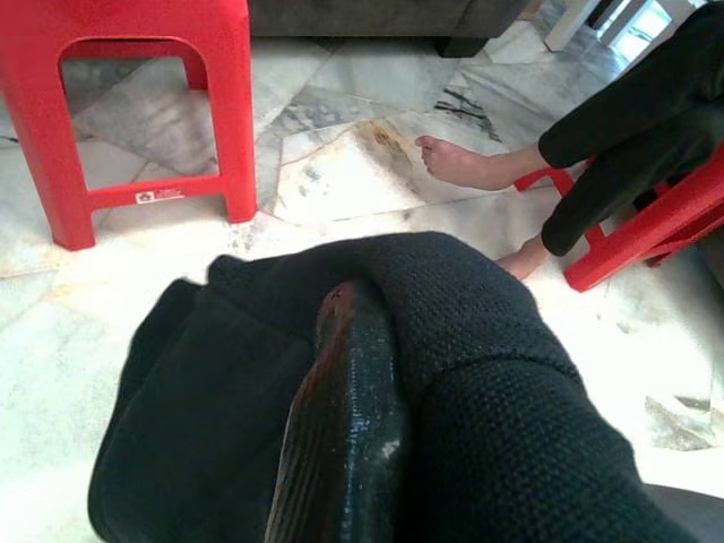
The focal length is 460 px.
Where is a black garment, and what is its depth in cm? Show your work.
Location: (652, 127)
Endpoints: (605, 88), (675, 175)
Size in pixels = sqrt((675 - 605)**2 + (175 - 88)**2) = 112 px
Actual size ~ 17.7 cm
Distance = focal length * actual size / size in pixels = 460 * 17.7 / 112 = 72.7 cm
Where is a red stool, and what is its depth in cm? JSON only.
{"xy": [205, 33], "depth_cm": 52.5}
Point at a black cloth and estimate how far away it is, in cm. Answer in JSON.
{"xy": [516, 460], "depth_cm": 5.5}
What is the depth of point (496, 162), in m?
0.872
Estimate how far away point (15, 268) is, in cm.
70.1
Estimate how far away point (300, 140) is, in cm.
95.8
